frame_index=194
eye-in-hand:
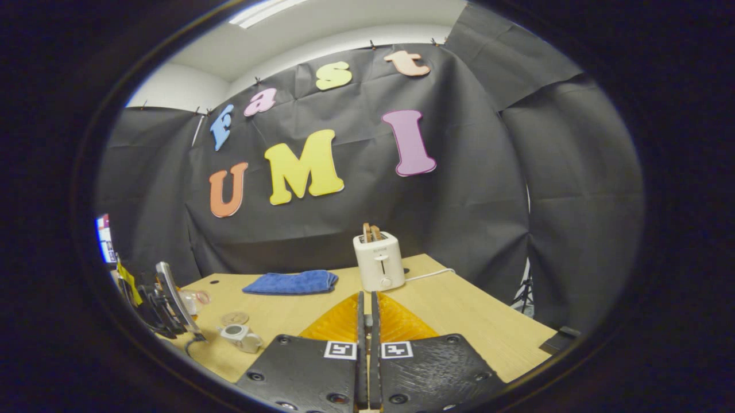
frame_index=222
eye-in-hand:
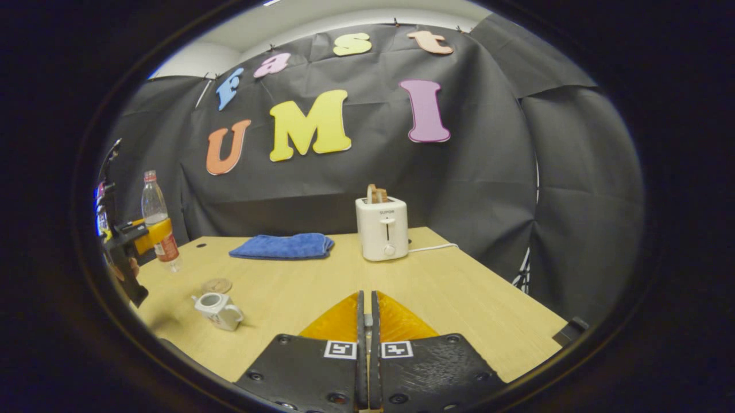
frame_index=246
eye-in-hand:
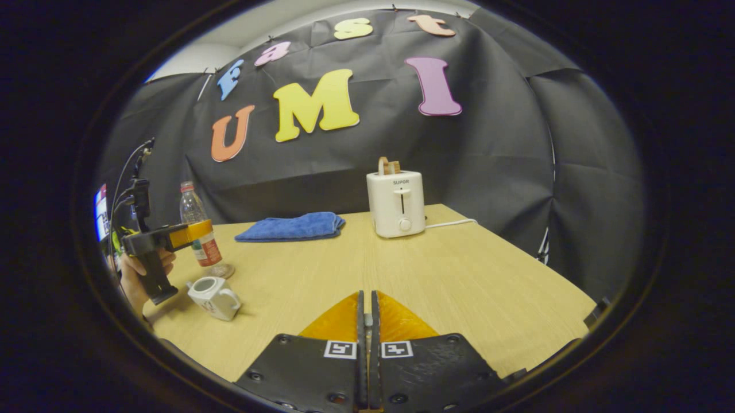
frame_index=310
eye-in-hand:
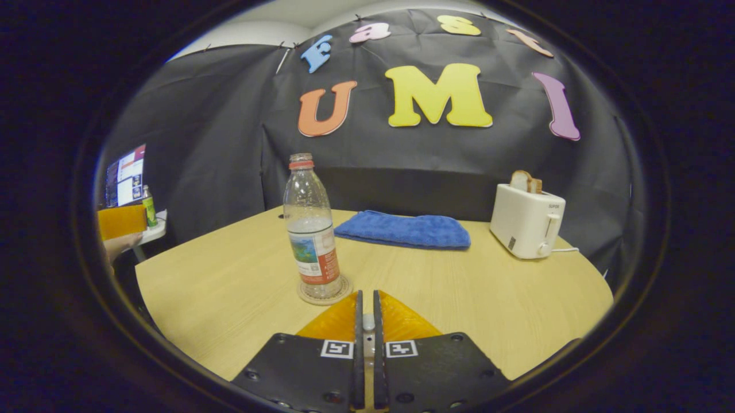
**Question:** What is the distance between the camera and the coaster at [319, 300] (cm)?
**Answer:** ~25.2cm

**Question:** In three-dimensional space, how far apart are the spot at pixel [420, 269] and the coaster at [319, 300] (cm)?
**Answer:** ~19.5cm

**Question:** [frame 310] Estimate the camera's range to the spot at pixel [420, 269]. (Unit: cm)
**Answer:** ~33.9cm

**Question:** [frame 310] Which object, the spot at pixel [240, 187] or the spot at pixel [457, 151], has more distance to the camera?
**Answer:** the spot at pixel [240, 187]

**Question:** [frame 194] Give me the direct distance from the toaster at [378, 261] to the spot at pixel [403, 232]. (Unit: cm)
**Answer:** ~30.3cm

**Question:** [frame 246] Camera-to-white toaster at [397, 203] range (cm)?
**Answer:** ~44.8cm

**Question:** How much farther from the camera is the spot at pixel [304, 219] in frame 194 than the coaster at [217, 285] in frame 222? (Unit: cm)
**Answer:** 45.9cm

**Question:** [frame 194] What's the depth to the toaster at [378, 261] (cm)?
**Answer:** ~51.1cm

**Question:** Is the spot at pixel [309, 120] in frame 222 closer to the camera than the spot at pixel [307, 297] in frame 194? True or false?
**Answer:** false

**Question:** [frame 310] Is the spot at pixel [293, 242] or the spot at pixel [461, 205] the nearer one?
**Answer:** the spot at pixel [293, 242]

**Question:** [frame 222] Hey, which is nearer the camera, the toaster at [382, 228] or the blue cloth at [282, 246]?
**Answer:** the toaster

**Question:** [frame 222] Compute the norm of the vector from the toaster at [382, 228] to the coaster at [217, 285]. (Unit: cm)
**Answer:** ~47.7cm

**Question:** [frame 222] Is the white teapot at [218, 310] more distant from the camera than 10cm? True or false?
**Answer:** true

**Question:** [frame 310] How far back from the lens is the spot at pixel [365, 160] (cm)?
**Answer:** ~73.6cm

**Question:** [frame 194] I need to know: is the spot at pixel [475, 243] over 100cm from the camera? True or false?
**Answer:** false

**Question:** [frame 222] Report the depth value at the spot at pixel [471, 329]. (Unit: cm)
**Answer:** ~20.7cm

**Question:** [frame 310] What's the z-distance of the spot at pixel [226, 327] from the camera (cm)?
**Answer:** ~17.0cm

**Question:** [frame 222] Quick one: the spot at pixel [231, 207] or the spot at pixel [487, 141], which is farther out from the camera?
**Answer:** the spot at pixel [231, 207]

